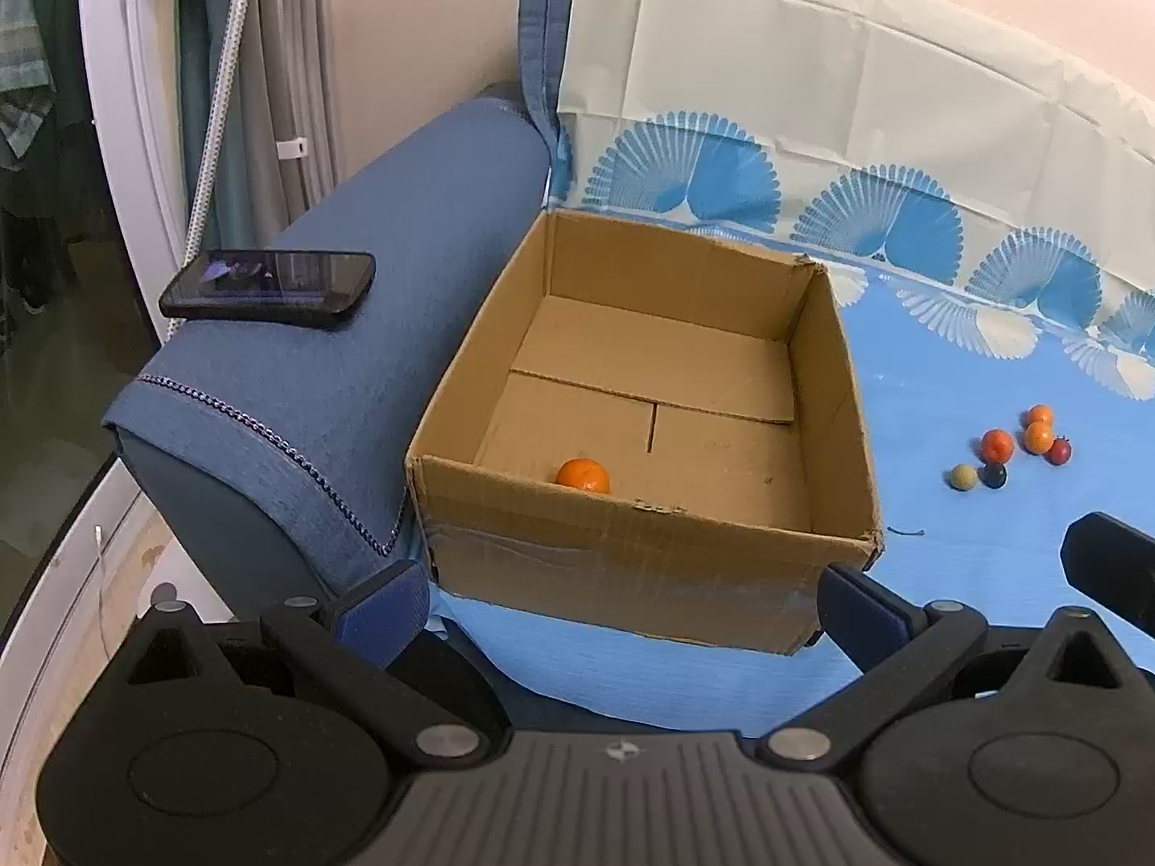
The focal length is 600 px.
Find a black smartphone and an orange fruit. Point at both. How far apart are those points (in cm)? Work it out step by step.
Black smartphone: pixel (311, 289), depth: about 35.3 cm
Orange fruit: pixel (587, 470), depth: about 41.7 cm
Difference across the image: about 22.0 cm
Depth difference = 41.7 - 35.3 = 6.4 cm
Distance = sqrt(difference across the image^2 + depth difference^2) = sqrt(22.0^2 + 6.4^2) = 22.9 cm
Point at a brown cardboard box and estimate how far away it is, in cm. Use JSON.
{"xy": [686, 361], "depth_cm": 57.3}
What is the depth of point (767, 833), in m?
0.046
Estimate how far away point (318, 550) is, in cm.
30.5
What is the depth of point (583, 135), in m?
0.736
